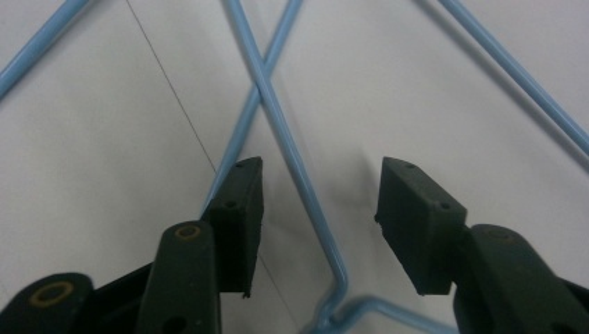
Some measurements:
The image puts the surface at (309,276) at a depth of 117 millimetres.
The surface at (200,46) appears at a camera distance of 114 millimetres.
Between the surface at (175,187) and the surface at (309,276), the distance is 62 millimetres.
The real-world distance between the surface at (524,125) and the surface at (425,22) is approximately 55 millimetres.
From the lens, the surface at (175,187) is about 115 millimetres away.
